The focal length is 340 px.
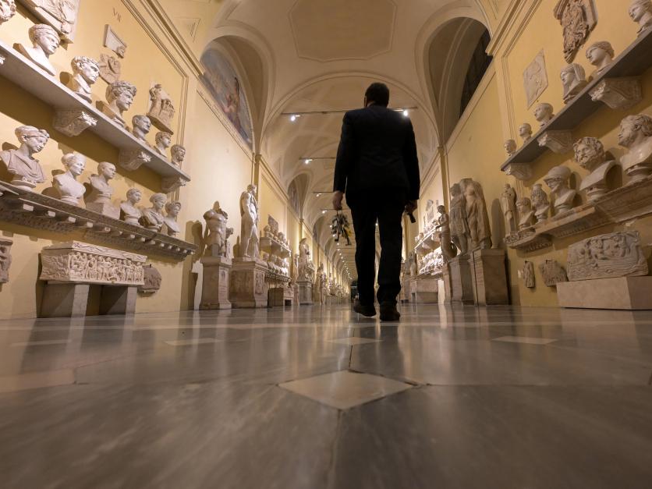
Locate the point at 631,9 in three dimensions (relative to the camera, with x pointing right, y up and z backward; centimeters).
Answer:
(276, 212, -296)

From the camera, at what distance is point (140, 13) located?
5.48 metres

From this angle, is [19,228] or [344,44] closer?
[19,228]

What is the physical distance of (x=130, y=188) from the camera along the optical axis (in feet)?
16.6

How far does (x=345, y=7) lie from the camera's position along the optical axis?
884cm

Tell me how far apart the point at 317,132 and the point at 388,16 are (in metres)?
5.50

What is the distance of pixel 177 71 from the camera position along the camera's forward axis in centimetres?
645

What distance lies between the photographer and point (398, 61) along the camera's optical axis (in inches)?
393

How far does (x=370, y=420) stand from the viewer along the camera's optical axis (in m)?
0.39

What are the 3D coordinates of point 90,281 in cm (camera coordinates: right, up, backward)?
(-254, -41, -382)

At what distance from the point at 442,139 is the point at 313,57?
15.3ft

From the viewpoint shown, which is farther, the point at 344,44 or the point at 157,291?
the point at 344,44

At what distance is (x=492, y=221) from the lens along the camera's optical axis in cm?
693

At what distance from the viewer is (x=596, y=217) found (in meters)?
3.50

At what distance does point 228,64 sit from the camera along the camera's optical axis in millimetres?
9374

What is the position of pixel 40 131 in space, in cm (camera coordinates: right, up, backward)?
(-280, 112, -350)

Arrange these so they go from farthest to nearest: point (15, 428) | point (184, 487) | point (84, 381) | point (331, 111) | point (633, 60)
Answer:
point (331, 111) → point (633, 60) → point (84, 381) → point (15, 428) → point (184, 487)

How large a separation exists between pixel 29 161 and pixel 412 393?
4.32 m

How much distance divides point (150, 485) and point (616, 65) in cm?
437

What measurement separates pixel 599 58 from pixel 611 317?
285 centimetres

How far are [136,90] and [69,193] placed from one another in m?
2.00

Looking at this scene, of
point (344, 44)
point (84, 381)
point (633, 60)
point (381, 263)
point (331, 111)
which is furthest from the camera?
point (331, 111)
